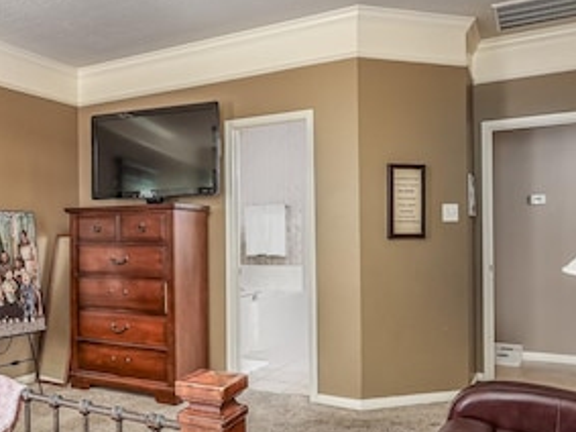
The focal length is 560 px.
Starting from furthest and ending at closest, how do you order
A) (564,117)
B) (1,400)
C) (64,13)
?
(564,117)
(64,13)
(1,400)

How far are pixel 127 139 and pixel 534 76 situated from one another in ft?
10.5

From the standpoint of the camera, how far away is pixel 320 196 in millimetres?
4105

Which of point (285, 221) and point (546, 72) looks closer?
point (546, 72)

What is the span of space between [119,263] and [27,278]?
740 millimetres

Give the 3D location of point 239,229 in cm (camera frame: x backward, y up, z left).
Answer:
(-435, -11, 40)

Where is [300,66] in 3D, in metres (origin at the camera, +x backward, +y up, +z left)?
(-4.16, 1.07, -0.06)

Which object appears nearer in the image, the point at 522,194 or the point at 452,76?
the point at 452,76

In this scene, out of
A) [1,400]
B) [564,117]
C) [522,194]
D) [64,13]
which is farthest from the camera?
[522,194]

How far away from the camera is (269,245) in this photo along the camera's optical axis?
618 cm

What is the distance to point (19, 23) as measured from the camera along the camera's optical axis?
12.4 ft

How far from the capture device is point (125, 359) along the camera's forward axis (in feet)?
13.0

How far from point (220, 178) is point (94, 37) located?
1406mm

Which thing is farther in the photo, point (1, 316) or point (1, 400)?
point (1, 316)

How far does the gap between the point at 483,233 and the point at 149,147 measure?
2.72 meters

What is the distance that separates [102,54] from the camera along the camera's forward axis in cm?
450

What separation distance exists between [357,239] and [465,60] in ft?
4.97

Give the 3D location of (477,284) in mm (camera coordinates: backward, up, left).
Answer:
(-4549, -538, -1431)

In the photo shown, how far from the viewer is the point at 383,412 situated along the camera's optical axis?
3.82m

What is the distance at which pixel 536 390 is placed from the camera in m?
2.22

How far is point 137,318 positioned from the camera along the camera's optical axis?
394 cm

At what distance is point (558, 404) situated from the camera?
2149 millimetres

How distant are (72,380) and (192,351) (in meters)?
1.02
